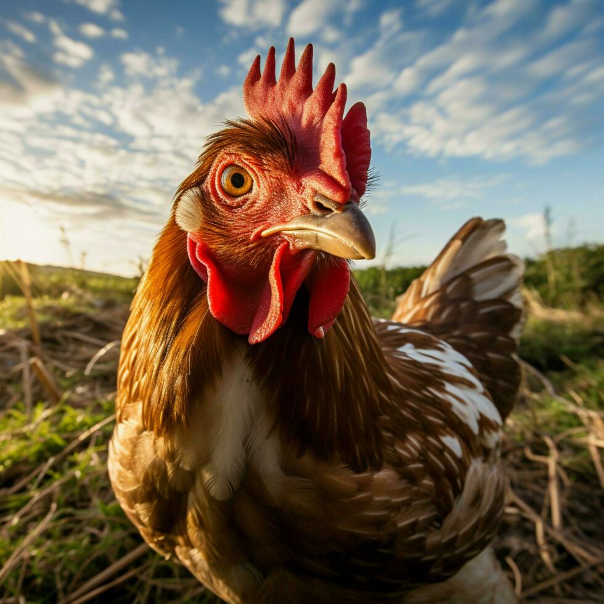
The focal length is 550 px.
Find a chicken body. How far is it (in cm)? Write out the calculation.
Pixel: (331, 444)
Edges: (137, 524), (516, 367)
Apparent size = √((516 − 137)² + (524 − 367)²) = 410 px
Physical size ≈ 22.0 cm
Depth = focal length × physical size / apparent size = 550 × 22.0 / 410 = 29.5 cm
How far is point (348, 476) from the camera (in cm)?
28.2
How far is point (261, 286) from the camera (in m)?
0.268
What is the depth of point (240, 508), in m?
0.276
